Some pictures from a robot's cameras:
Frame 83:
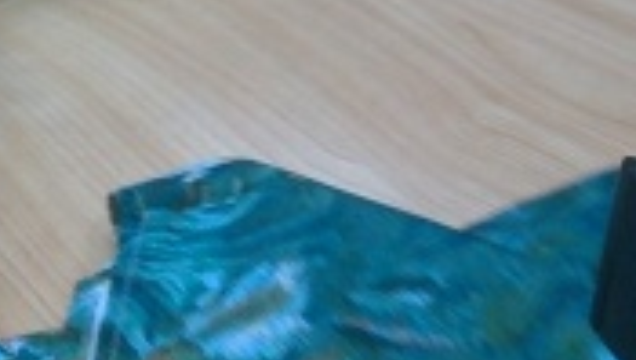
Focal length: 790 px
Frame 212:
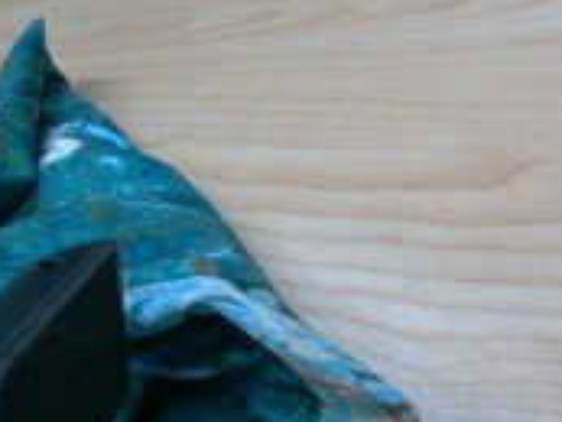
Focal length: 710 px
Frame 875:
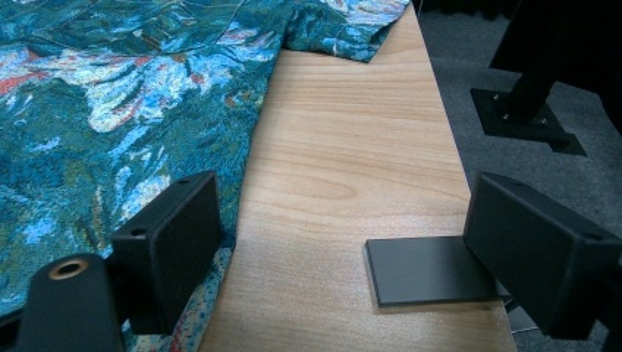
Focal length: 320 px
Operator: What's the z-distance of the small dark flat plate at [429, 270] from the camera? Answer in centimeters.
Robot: around 9.6 centimeters
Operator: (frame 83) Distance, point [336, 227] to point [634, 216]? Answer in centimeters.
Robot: around 14.2 centimeters
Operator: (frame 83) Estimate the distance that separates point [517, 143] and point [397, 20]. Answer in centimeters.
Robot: around 9.2 centimeters
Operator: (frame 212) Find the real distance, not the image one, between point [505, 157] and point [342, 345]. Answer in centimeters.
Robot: around 7.6 centimeters
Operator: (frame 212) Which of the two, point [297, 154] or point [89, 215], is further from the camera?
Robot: point [297, 154]
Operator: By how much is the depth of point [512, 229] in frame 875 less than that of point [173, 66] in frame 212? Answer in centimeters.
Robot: 24.2 centimeters
